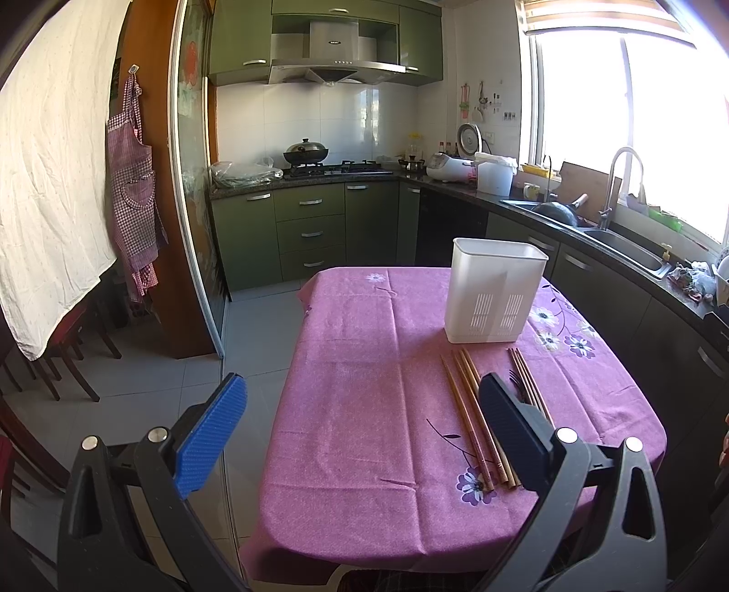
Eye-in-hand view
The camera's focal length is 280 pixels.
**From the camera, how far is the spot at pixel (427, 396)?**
Maybe 344 mm.

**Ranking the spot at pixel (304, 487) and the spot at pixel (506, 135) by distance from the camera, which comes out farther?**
The spot at pixel (506, 135) is further.

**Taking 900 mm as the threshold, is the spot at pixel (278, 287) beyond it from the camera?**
Yes.

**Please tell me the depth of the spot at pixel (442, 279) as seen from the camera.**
The depth is 628 mm.

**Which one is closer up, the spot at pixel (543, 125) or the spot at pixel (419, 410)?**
The spot at pixel (419, 410) is nearer.

